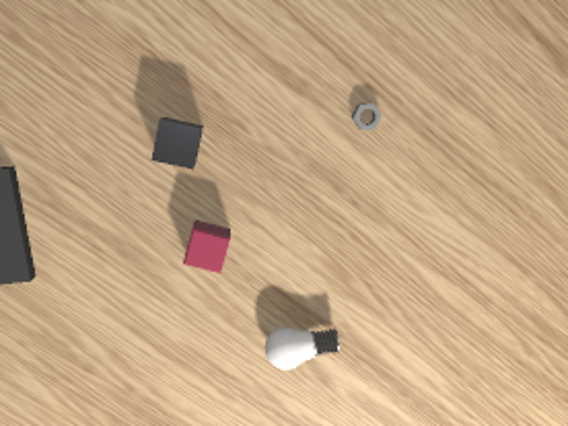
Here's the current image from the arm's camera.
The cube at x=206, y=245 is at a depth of 29 cm.
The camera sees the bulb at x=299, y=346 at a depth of 30 cm.
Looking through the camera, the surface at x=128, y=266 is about 30 cm away.
